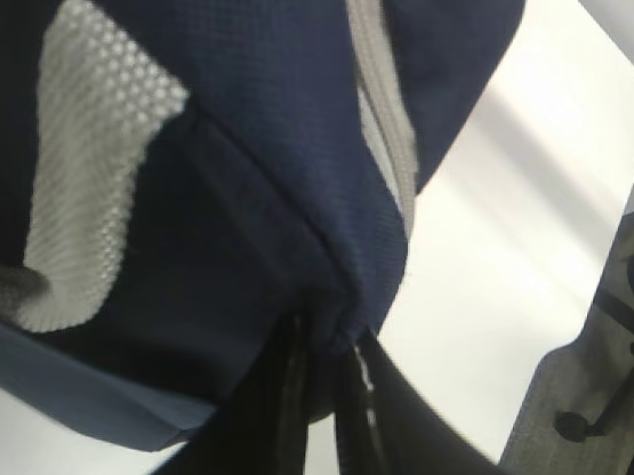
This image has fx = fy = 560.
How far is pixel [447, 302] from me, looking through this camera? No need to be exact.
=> 13 inches
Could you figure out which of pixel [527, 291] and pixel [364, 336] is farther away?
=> Pixel [527, 291]
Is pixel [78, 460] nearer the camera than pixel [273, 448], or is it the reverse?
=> Pixel [273, 448]
